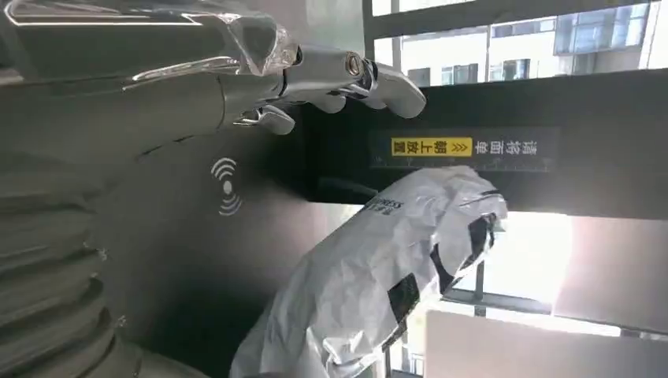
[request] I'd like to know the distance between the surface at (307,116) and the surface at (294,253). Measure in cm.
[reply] 18.5
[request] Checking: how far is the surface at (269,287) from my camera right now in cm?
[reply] 40.5
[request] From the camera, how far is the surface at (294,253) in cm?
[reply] 45.8
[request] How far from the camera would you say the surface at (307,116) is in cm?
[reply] 44.9
